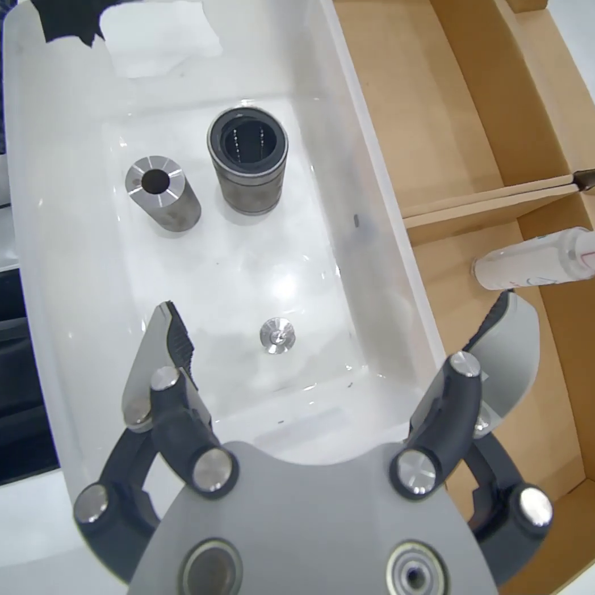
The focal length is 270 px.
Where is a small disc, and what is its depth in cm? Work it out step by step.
Pixel: (277, 336)
Endpoints: (274, 318), (281, 353)
Apparent size = √((281 - 274)² + (353 - 318)²) = 36 px
True size ≈ 3.1 cm
Distance from the camera = focal length · true size / apparent size = 270 · 3.1 / 36 = 23.2 cm
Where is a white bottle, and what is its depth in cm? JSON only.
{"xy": [564, 259], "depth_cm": 18.8}
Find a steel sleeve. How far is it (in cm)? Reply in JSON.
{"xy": [163, 194], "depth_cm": 18.1}
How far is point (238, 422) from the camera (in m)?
0.218
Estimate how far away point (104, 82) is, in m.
0.195
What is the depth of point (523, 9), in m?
0.380
